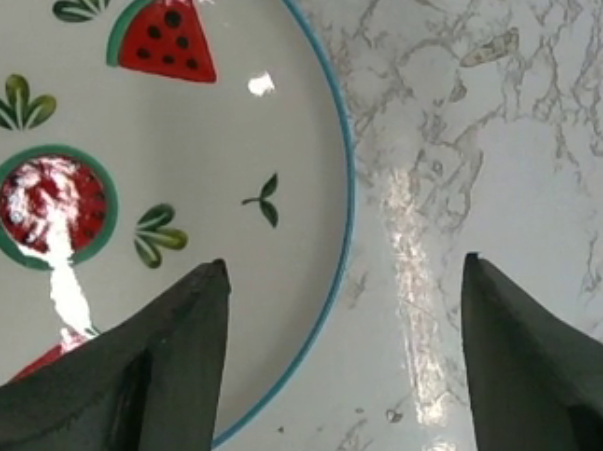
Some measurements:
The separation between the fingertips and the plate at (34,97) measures one hundred forty-seven millimetres.
